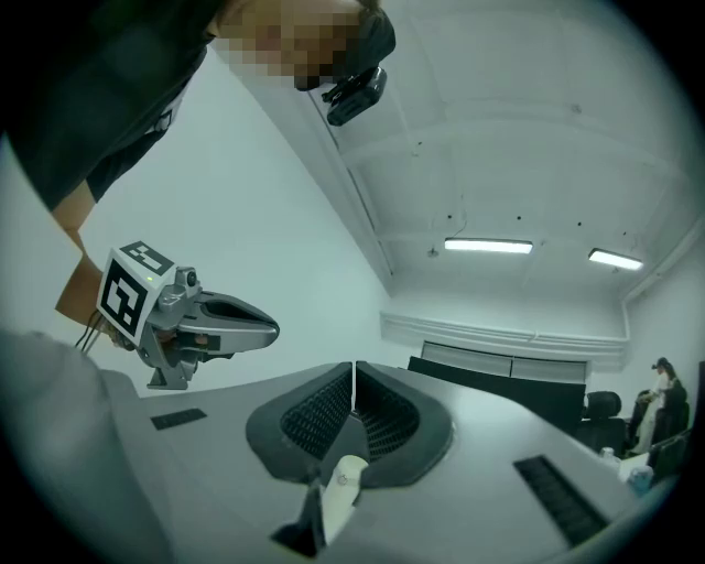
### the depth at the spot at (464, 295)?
It's about 288.6 centimetres away.

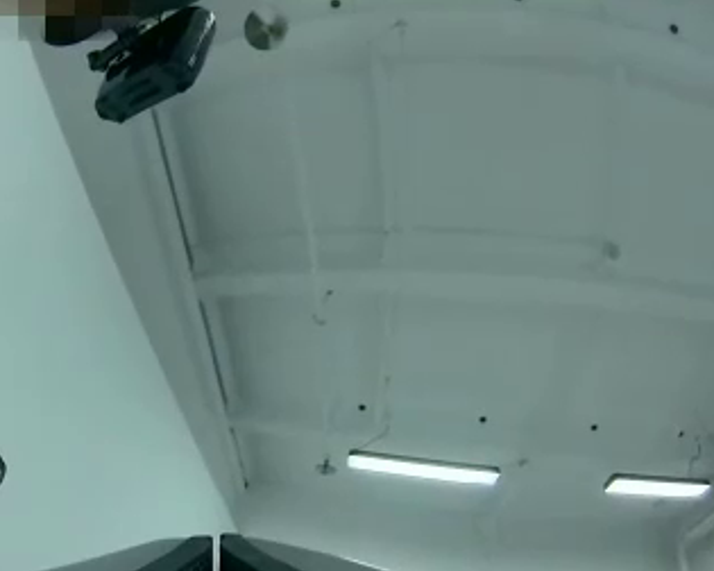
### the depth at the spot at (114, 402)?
It's about 132.7 centimetres away.

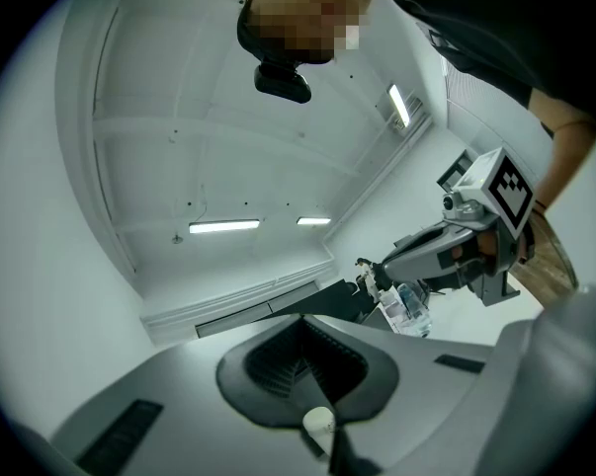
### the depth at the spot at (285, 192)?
It's about 330.6 centimetres away.

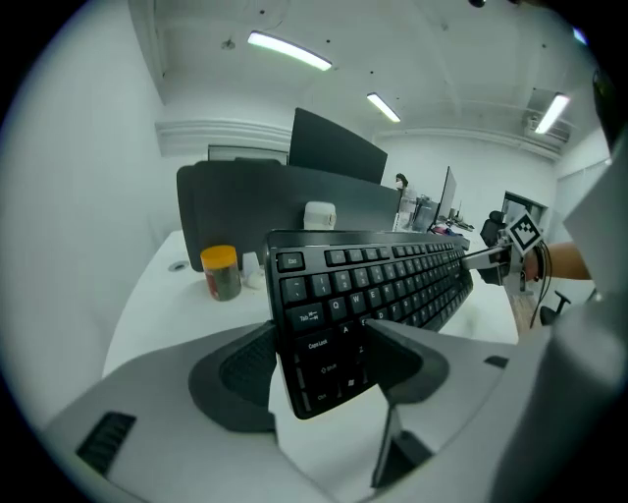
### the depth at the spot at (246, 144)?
It's about 250.9 centimetres away.

